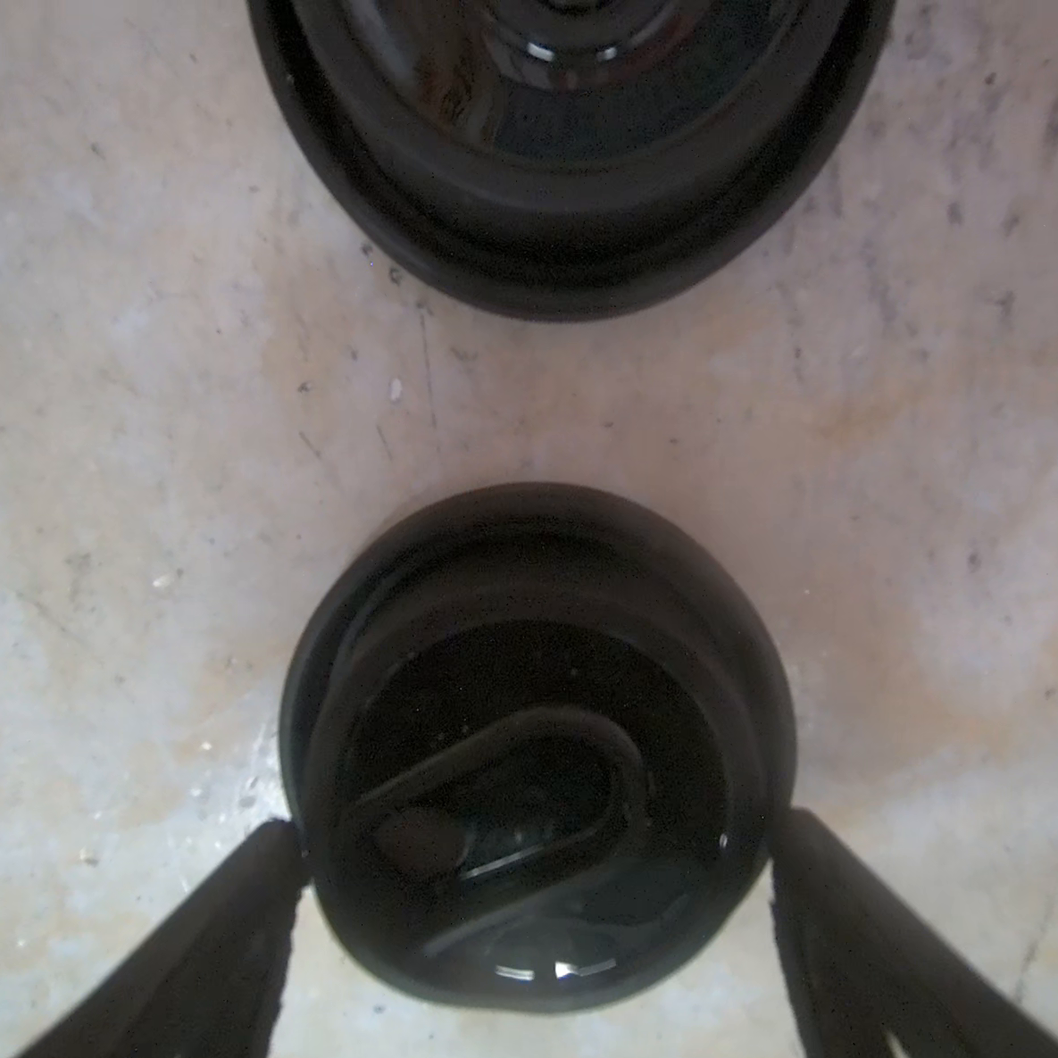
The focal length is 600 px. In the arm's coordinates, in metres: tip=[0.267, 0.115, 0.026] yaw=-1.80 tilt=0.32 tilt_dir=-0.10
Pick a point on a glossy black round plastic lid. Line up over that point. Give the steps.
Glossy black round plastic lid: at (550, 831)
Where the gripper would land: (532, 869)
Offset right in the picture ≈ 0.002 m
Offset up in the picture ≈ 0.006 m
Picture right, in the arm's axes = (cos(yaw), sin(yaw)) = (cos(-1.80), sin(-1.80)) = (-0.227, -0.974)
Picture up, in the arm's axes = (-sin(yaw), cos(yaw)) = (0.974, -0.227)
Move = offset right * picture right + offset up * picture up = 0.002 * (-0.227, -0.974) + 0.006 * (0.974, -0.227) = (0.005, -0.003) m
New position = tip + move = (0.267, 0.115) + (0.005, -0.003) = (0.272, 0.112) m
Distance to move = sqrt(0.005^2 + (-0.003)^2) = 0.006 m
Lined up before moving (within 0.02 m)? 0.006 < 0.02, so yes
